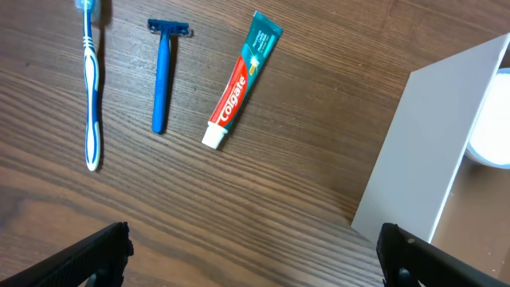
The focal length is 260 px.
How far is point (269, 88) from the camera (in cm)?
27.3
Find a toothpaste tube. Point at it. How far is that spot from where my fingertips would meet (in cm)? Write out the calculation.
Where the fingertips would meet: at (252, 235), depth ≈ 9.5 cm
Toothpaste tube: at (264, 33), depth ≈ 26.1 cm
Ahead = object depth - fingertip depth = 26.1 - 9.5 = 16.6 cm
Right of the fingertips ≈ 1.1 cm
Down from the fingertips ≈ -14.6 cm
Straight-line distance = √(ahead² + right² + down²) = √(16.6² + 1.1² + (-14.6)²) = 22.1 cm
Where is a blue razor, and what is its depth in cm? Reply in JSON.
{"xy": [169, 28], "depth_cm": 25.6}
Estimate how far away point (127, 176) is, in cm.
26.5
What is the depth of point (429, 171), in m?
0.20
